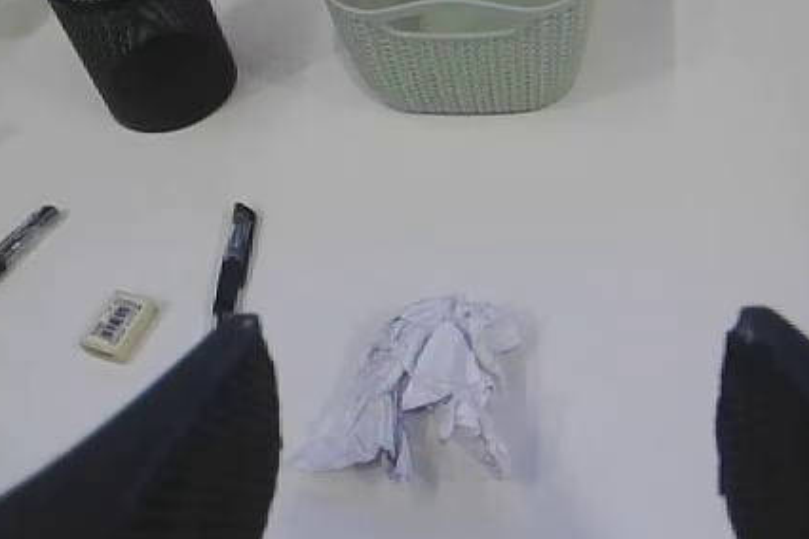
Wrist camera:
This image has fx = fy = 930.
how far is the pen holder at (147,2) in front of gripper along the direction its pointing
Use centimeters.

38.5

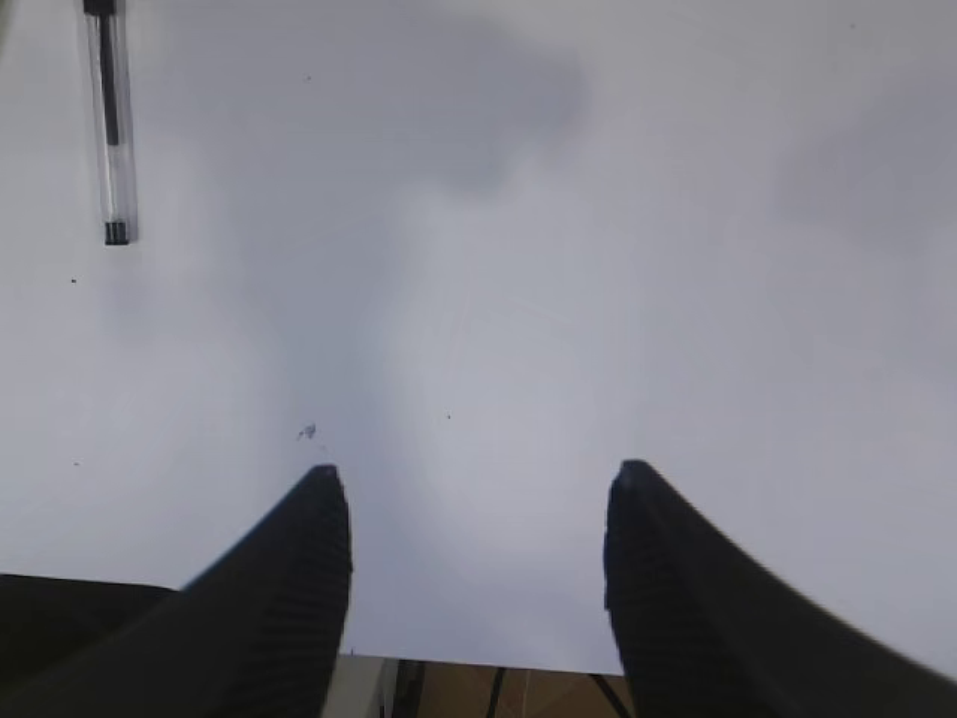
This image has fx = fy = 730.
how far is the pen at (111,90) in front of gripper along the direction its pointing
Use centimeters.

19.0

